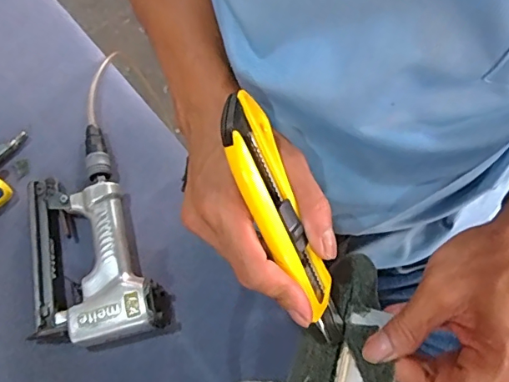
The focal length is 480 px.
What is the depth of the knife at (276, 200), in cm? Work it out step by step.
Edge pixels: (231, 94), (329, 340)
Physical size across the line of sight ≈ 15.3 cm
Apparent size = √((329 - 231)² + (340 - 94)²) = 265 px
Depth = focal length × physical size / apparent size = 480 × 15.3 / 265 = 27.7 cm
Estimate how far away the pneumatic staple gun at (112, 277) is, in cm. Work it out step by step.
Edge pixels: (88, 124), (175, 331)
Physical size across the line of sight ≈ 24.4 cm
Apparent size = √((175 - 88)² + (331 - 124)²) = 225 px
Depth = focal length × physical size / apparent size = 480 × 24.4 / 225 = 52.1 cm
